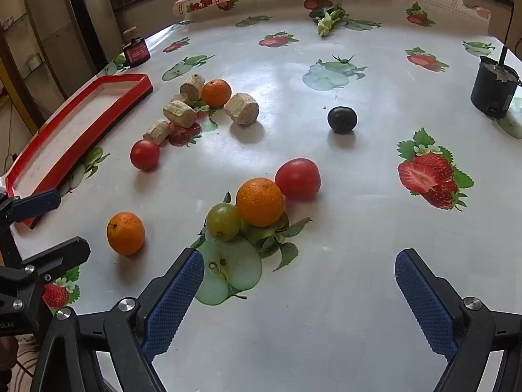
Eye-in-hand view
(1) The red tomato at pixel column 298, row 177 — how wide is it in reality in millimeters?
Solution: 33 mm
(2) How far away from the viewer does the black cup sit in millimeters?
Solution: 223 mm
